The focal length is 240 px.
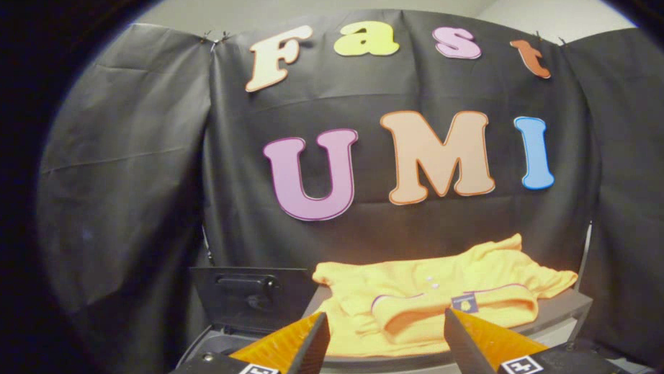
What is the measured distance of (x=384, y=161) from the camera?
2.199ft

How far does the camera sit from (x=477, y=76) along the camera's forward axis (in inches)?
25.12

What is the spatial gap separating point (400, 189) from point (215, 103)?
0.76 meters

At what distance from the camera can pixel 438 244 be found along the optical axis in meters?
0.65

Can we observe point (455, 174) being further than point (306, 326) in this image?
Yes

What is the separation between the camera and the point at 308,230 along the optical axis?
2.356 feet

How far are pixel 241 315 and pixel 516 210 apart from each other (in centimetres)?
94.9

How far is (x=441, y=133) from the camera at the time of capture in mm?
649

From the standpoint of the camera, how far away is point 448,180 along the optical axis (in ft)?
2.11

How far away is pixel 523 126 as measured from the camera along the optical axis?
615 millimetres

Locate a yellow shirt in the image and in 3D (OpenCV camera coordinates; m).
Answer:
[425,296], at (0.101, 0.141, 0.222)

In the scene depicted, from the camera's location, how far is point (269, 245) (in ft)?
2.45

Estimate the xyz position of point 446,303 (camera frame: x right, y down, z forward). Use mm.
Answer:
(119, 145, 204)

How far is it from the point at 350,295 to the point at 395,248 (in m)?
0.42

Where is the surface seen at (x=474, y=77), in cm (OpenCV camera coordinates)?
(46.1, -47.3, 64.0)

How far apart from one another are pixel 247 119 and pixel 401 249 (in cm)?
71.7

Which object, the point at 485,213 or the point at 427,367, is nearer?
the point at 427,367

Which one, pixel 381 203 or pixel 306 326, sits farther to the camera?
pixel 381 203
